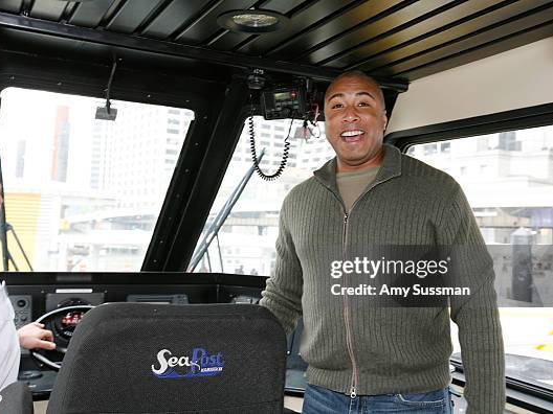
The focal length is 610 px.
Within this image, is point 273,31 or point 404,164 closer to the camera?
point 404,164

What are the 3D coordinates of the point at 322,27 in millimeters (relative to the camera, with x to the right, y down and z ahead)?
(199, -787, 2678)

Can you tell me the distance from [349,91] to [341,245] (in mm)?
488

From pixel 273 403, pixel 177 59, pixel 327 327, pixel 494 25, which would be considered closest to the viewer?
pixel 273 403

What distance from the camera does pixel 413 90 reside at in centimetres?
356

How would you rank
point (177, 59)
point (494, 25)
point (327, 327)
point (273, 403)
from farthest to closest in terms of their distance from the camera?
point (177, 59) → point (494, 25) → point (327, 327) → point (273, 403)

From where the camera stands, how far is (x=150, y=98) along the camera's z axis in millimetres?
3405

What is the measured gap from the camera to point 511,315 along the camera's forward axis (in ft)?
9.90

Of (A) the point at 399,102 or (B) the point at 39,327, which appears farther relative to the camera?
(A) the point at 399,102

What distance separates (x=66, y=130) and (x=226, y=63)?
1013mm

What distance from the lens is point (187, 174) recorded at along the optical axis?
12.1ft

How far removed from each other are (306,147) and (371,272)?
6.95ft

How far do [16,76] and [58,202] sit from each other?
80 centimetres

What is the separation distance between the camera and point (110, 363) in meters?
1.27

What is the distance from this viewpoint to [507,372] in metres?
2.93

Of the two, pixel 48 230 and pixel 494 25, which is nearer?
pixel 494 25

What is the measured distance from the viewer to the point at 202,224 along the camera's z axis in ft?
12.5

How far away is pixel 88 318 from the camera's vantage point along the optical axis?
1279 millimetres

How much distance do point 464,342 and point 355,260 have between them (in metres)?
0.38

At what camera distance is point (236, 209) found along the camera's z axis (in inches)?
158

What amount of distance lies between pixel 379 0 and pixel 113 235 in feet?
7.19

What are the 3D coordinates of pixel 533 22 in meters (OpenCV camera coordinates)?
(1.06, -0.77, 2.55)

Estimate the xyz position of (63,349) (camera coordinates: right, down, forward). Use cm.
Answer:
(-104, 70, 294)
